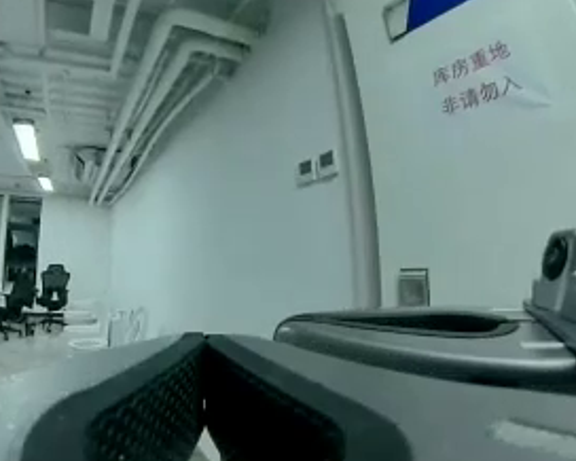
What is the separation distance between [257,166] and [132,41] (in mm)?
1216

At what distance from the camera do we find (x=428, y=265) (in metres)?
0.733

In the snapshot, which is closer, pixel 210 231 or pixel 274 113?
pixel 274 113

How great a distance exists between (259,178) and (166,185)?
4.786 feet

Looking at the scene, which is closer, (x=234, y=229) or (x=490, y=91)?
(x=490, y=91)

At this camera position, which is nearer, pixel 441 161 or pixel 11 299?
pixel 441 161

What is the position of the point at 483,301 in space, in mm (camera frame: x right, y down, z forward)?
(396, 147, 636)

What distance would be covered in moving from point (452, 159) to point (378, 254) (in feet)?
1.094

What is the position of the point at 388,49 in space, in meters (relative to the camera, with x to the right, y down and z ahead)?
(0.289, -0.466, 0.784)

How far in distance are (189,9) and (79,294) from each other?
4.274 m

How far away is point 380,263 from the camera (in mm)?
832

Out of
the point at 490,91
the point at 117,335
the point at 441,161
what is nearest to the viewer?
the point at 490,91

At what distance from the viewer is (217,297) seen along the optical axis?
5.553 ft

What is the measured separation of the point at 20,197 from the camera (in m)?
3.490

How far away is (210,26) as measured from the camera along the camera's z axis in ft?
3.992

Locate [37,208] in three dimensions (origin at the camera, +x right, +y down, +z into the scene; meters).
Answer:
(-3.539, -0.220, 3.637)

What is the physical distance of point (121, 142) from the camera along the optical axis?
8.661 ft

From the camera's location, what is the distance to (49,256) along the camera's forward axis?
3.650 metres

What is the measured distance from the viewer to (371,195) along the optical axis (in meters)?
0.931

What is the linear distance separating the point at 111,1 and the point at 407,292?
1519mm

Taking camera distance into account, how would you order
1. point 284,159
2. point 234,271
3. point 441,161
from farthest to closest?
point 234,271
point 284,159
point 441,161

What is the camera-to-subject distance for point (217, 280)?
1.701 m

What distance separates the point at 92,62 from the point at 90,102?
0.995 meters
